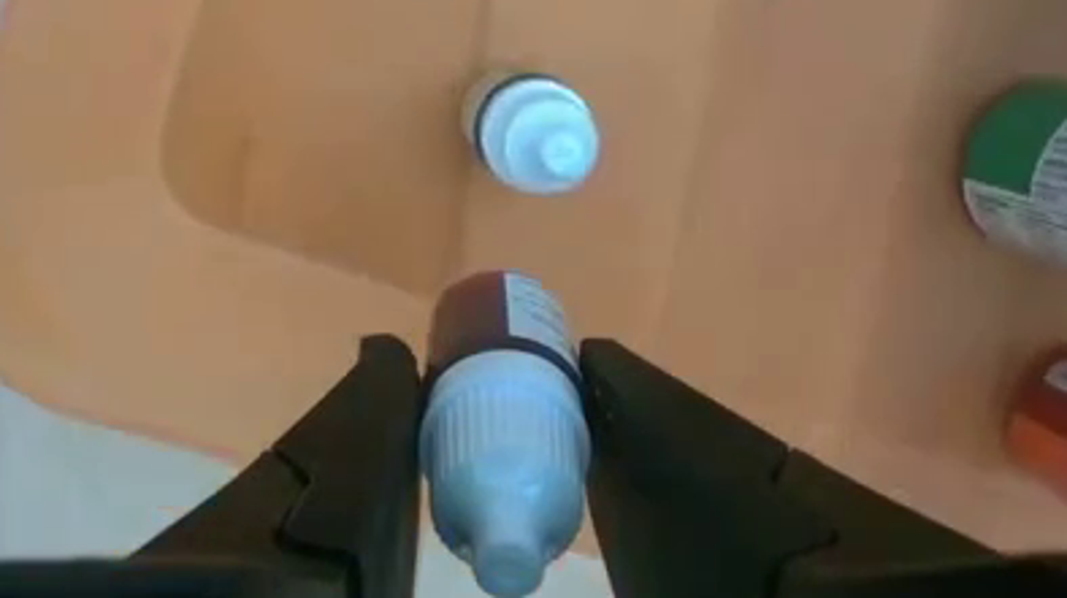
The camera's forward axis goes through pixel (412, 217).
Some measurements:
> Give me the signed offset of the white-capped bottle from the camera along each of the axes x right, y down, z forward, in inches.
0.7, -0.5, 5.1
